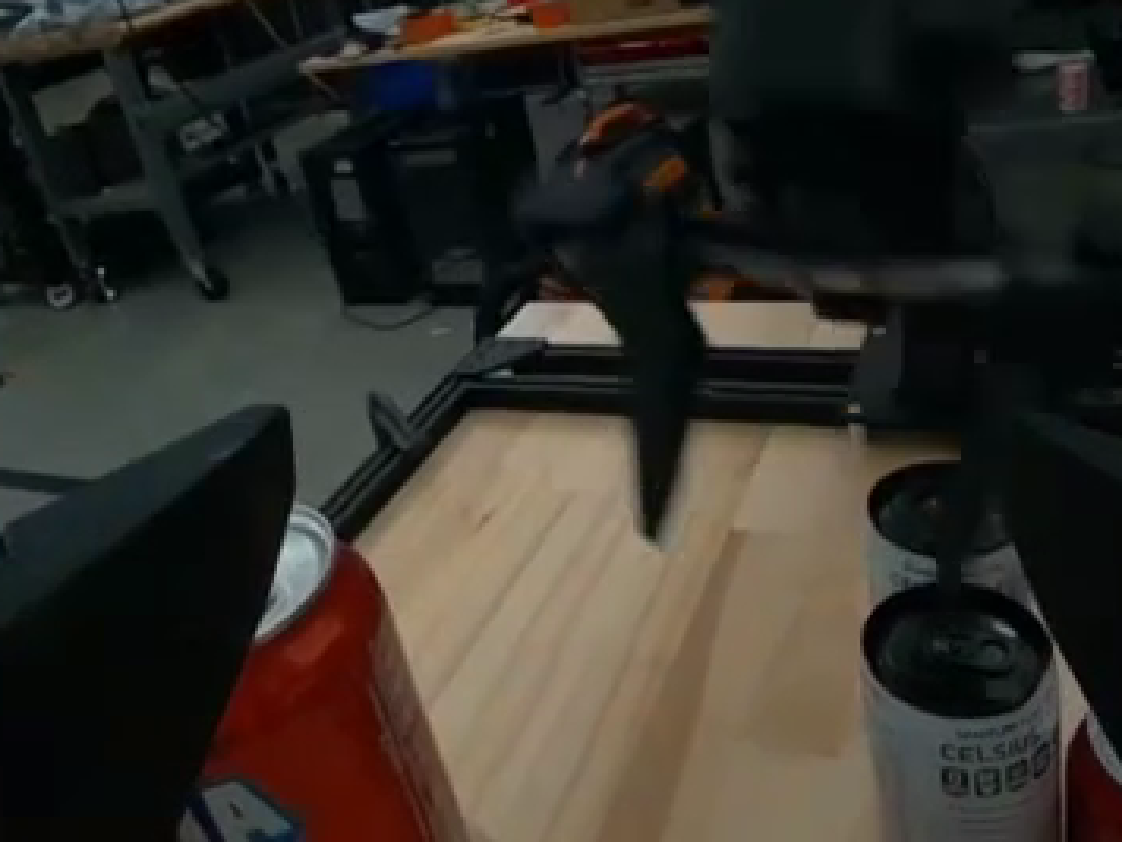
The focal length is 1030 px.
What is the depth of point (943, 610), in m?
0.32
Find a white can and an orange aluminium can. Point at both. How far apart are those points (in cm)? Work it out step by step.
White can: pixel (959, 651), depth ≈ 30.8 cm
Orange aluminium can: pixel (323, 767), depth ≈ 20.9 cm
Difference in the image plane ≈ 17.0 cm
Depth difference = 30.8 - 20.9 = 9.9 cm
Straight-line distance = √(difference in the image plane² + depth difference²) = √(17.0² + 9.9²) = 19.7 cm
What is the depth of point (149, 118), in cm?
347.5
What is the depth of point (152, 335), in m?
3.36
